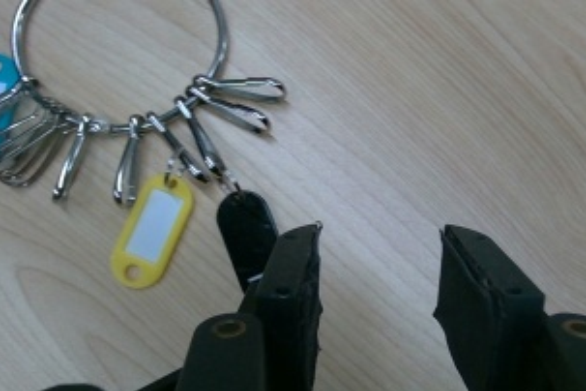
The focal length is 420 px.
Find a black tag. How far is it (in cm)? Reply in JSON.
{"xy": [248, 227], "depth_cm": 16.6}
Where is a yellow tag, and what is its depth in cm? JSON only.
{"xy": [163, 208], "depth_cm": 16.8}
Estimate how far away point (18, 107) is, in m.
0.171
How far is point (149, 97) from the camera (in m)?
0.176
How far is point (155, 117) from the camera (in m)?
0.172
